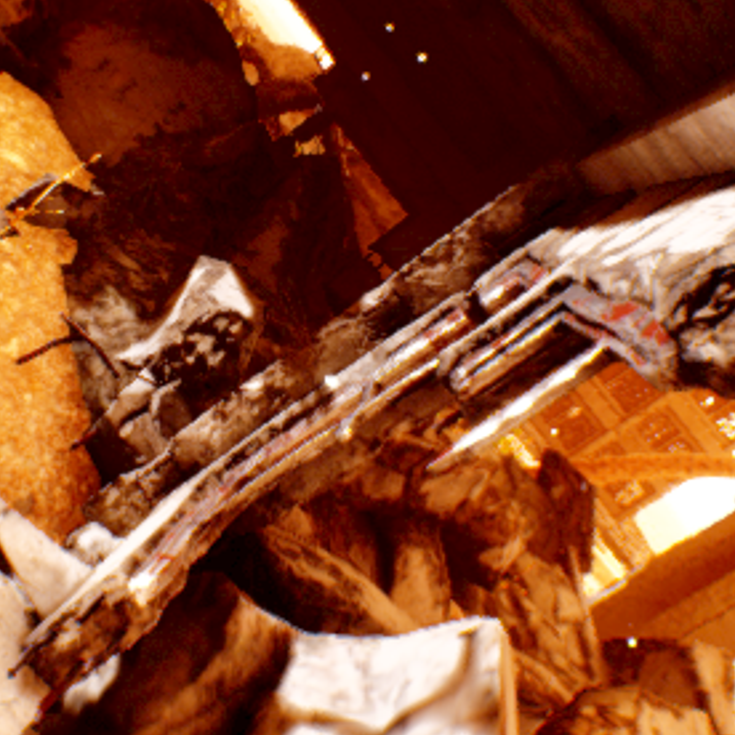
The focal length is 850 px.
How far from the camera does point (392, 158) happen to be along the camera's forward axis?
28.5 feet

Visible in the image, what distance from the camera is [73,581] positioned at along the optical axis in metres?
3.02

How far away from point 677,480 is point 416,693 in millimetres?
44863

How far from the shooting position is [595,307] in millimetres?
1809

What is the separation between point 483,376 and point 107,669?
79.5 inches

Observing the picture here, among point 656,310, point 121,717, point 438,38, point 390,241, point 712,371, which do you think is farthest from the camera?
point 390,241

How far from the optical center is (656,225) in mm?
1869

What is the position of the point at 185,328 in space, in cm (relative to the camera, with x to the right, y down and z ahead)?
(-100, -23, 456)

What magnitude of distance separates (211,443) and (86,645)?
1459mm

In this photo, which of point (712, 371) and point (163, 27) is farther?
point (163, 27)

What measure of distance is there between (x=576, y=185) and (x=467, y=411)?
1771mm

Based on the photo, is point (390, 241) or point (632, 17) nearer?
point (632, 17)

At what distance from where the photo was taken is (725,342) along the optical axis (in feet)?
4.11

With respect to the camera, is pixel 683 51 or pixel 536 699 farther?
pixel 536 699

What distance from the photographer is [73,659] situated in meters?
2.66

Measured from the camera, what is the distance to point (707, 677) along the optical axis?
33.3 feet

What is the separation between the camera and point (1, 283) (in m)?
4.35

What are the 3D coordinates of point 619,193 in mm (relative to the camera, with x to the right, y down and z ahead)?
(836, -615, 3001)

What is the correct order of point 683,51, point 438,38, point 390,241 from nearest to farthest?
point 683,51, point 438,38, point 390,241

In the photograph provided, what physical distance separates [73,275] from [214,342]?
115cm

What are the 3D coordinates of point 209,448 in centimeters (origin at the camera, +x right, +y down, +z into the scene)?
(-76, 36, 405)

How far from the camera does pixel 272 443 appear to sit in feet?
12.4

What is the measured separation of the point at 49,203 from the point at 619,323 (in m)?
4.22
